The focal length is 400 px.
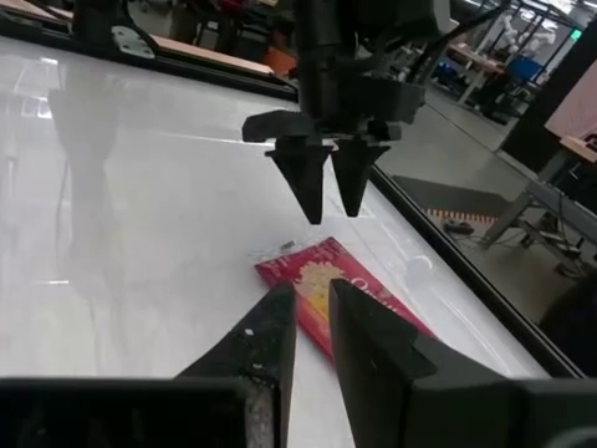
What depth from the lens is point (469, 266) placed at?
0.489 meters

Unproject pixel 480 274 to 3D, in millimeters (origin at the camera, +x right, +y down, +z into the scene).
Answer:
(212, 59, 486)

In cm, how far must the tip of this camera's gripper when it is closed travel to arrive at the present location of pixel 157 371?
17.1

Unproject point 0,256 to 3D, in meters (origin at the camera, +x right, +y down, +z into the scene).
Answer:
(-0.195, 0.022, 0.248)

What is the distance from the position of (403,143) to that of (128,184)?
11.945 feet

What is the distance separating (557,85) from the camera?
350.2 centimetres

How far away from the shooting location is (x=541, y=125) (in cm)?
363.8

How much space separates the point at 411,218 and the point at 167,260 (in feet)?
1.146

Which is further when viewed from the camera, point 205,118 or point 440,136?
point 440,136

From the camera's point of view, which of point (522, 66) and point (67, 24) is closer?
point (67, 24)

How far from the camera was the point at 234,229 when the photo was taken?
0.378 meters

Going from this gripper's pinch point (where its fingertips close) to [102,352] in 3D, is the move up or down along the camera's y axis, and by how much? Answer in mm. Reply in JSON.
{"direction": "down", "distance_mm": 58}

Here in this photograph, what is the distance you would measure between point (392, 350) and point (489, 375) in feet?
0.047

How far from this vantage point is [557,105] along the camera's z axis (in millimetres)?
3510

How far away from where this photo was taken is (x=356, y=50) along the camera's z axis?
1.140ft

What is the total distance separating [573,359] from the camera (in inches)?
84.98

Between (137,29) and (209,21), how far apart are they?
2.202 metres

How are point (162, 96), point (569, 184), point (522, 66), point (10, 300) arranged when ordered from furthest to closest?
point (522, 66) → point (569, 184) → point (162, 96) → point (10, 300)

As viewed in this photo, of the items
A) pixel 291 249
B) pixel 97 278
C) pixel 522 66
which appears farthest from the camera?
pixel 522 66

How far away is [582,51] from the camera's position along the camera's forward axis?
3352 millimetres

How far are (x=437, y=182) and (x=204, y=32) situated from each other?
203.0 cm

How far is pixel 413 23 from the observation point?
0.316m

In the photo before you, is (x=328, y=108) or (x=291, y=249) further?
(x=291, y=249)

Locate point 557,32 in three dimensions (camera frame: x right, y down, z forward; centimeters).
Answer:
(249.7, -184.7, 406.3)

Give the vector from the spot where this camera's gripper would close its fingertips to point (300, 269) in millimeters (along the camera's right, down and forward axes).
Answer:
(-2, 21, 245)

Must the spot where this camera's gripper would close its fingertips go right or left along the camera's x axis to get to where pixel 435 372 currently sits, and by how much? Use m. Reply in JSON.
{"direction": "right", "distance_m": 0.018}

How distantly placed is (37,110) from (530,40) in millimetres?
4962
